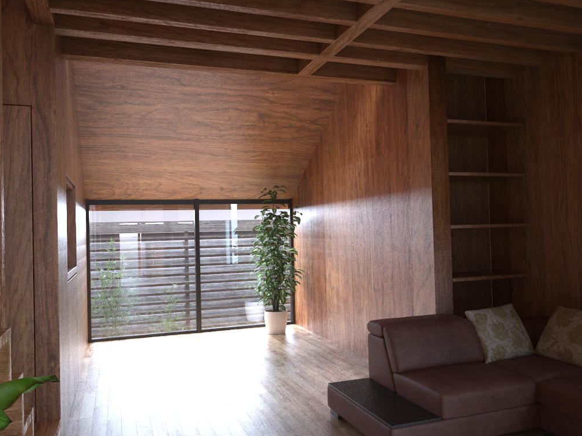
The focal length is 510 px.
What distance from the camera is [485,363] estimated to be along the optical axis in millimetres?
3117

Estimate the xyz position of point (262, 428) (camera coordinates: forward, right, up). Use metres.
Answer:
(2.97, -0.17, -1.23)

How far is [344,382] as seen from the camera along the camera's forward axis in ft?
10.5

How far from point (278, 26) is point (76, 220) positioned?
7.67 ft

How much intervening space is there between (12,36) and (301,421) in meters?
2.69

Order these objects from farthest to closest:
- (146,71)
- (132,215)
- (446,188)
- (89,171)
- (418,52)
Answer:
(132,215) → (89,171) → (146,71) → (446,188) → (418,52)

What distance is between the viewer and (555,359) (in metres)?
3.09

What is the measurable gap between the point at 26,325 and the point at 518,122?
3602 mm

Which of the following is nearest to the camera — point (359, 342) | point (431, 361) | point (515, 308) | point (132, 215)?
point (431, 361)

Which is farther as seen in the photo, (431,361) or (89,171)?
(89,171)

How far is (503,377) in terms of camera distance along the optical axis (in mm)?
2772

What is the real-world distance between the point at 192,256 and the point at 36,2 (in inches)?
149

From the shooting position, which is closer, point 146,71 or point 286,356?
point 146,71

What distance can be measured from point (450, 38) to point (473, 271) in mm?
1839

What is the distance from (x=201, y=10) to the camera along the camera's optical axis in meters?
2.83

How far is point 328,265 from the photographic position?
5.33m

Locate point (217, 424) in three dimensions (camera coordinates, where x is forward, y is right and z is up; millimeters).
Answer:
(3054, -440, -1236)

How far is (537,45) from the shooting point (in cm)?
325

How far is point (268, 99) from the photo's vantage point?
4863 mm

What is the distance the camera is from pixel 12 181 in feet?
8.89

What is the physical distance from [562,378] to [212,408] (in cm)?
211

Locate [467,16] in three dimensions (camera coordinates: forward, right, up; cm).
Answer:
(278, 96, 110)

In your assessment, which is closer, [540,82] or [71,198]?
[540,82]
